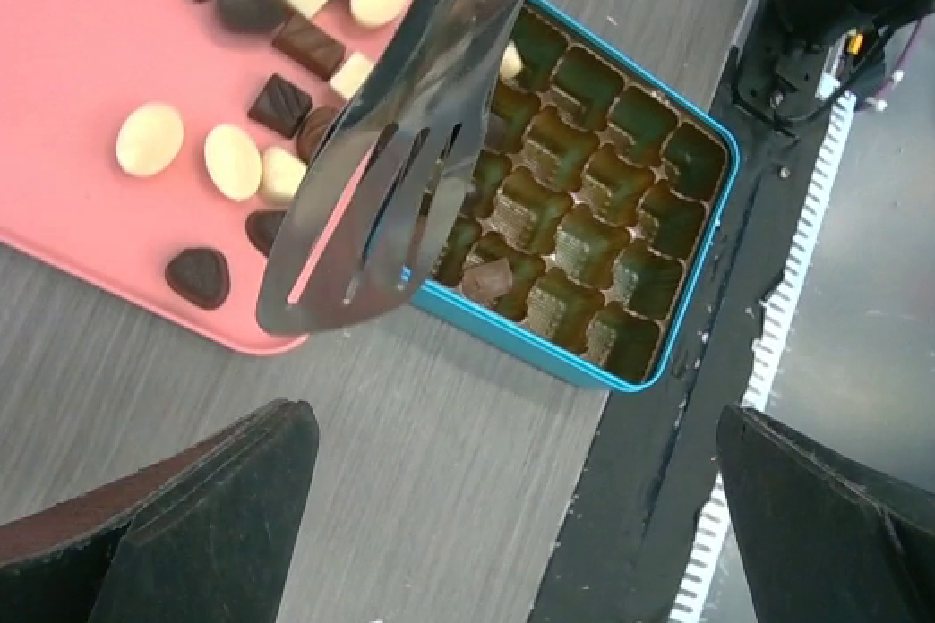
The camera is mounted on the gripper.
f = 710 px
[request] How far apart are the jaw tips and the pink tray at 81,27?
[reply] Close to 35.1 cm.
